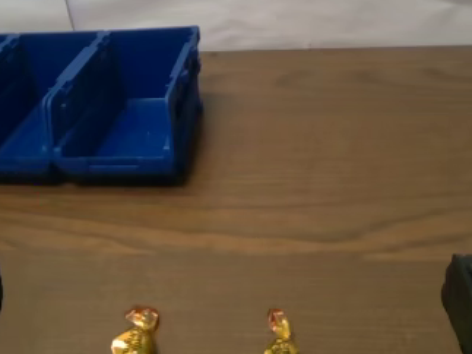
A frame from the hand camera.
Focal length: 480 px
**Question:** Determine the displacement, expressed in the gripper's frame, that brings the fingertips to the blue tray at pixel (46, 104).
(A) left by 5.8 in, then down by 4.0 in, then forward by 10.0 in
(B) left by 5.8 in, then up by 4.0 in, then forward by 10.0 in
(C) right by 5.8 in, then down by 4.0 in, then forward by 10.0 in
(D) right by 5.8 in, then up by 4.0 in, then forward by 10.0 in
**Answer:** (A)

